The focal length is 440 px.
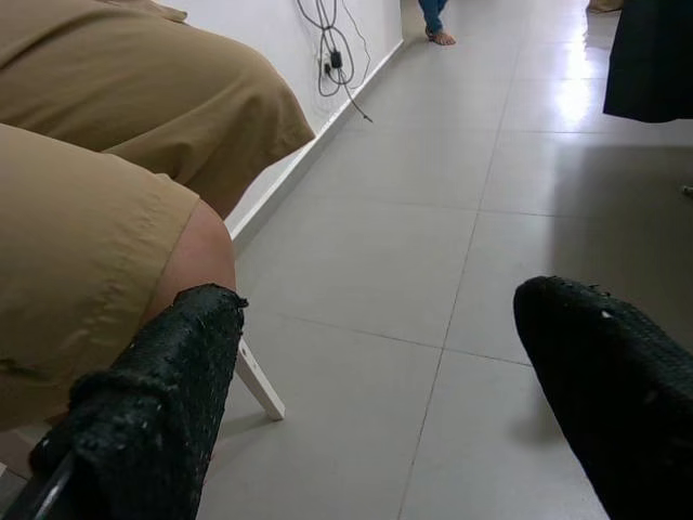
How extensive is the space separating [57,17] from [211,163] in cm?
18.9

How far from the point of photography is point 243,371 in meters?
0.846

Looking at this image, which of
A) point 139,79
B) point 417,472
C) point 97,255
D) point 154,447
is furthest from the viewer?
point 417,472

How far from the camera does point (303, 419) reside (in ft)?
3.149

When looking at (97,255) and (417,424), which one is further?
(417,424)

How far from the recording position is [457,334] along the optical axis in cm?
106.7

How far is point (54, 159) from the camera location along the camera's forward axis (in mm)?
261

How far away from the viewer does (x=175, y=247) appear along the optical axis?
0.826ft

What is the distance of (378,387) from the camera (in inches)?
39.06

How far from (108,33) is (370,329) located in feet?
2.784

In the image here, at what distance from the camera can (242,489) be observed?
0.867m

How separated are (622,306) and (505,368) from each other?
97.7cm

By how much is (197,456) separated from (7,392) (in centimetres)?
24.3

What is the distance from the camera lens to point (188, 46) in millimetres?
442

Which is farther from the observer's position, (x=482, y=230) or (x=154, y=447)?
(x=482, y=230)

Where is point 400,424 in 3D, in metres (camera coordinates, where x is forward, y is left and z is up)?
(0.921, -0.102, -0.335)

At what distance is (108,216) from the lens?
242mm

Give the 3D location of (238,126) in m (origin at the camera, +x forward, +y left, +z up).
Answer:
(0.447, 0.114, 0.140)

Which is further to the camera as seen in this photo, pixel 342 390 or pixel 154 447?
pixel 342 390

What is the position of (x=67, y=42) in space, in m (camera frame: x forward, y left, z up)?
(0.404, 0.263, 0.205)

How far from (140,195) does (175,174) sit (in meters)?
0.186

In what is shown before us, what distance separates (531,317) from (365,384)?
0.946 m

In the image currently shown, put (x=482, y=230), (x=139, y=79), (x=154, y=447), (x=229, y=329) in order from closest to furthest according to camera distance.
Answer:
(x=154, y=447) < (x=229, y=329) < (x=139, y=79) < (x=482, y=230)
